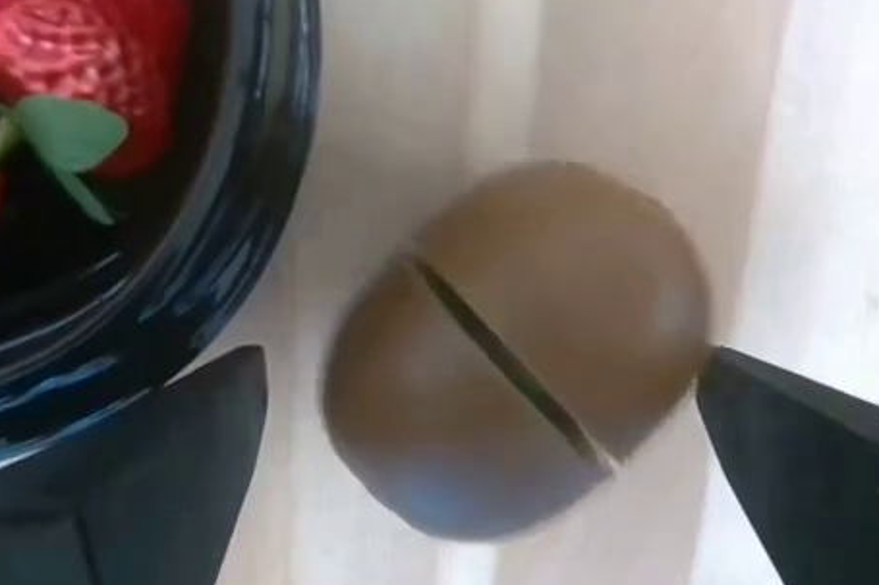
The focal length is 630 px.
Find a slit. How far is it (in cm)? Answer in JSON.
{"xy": [518, 375], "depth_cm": 9.2}
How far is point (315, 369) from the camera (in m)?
0.127
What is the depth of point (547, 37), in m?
0.119
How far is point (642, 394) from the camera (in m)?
0.096
